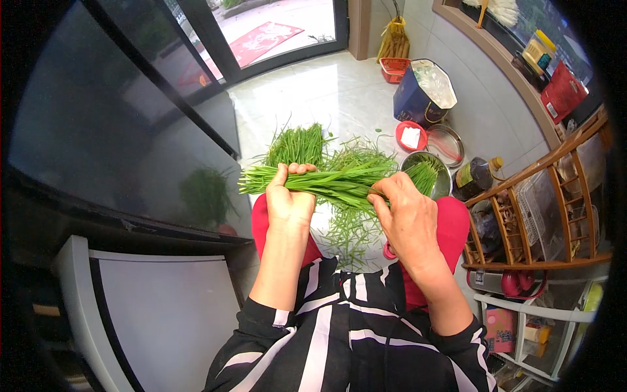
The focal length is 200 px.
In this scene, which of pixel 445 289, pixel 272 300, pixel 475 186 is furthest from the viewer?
pixel 475 186

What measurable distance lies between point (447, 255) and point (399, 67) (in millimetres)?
1259

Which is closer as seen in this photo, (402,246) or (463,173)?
(402,246)

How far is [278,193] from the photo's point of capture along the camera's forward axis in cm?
29.9

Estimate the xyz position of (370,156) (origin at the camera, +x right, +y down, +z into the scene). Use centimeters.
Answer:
(28.6, -19.2, 94.9)

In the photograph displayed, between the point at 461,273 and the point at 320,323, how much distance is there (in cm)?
93.8

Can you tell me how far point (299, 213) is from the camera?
0.939 ft

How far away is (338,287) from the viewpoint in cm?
43.0

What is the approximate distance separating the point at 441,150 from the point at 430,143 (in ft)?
0.243

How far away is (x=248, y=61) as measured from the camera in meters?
1.278

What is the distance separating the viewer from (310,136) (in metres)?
0.976

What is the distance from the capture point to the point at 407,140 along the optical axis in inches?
36.23

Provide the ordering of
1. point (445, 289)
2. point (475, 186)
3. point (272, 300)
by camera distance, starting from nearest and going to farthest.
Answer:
point (445, 289)
point (272, 300)
point (475, 186)

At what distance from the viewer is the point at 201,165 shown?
98.4cm

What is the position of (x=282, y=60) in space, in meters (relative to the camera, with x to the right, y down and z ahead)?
(-0.206, -0.936, 1.150)

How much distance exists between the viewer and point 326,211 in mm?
908

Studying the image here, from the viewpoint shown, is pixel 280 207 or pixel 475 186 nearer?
pixel 280 207

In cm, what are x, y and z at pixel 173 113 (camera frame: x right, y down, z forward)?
(-92.3, -55.0, 101.7)

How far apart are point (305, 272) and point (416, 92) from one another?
891mm

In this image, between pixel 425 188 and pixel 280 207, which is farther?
pixel 425 188

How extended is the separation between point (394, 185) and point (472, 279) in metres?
0.921

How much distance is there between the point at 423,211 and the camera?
0.225m

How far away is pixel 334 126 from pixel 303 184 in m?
0.804
